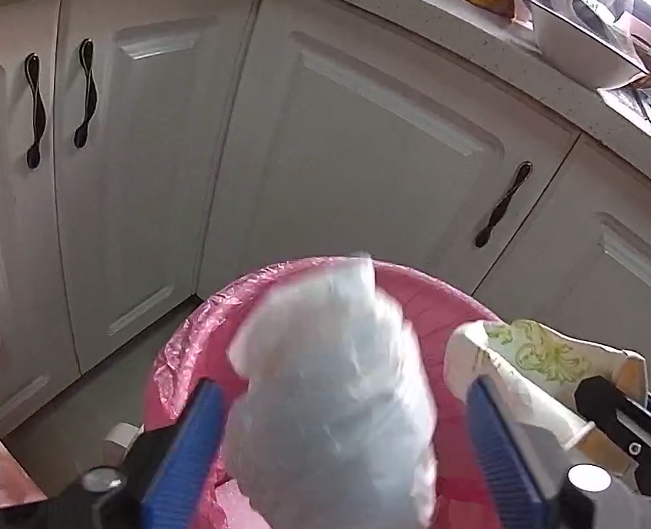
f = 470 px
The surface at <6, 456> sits 21.1 centimetres from the camera.
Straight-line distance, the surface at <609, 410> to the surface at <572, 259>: 40.9 centimetres.
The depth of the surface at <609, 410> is 15.7 centimetres.
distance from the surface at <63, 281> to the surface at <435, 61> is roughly 56.1 centimetres
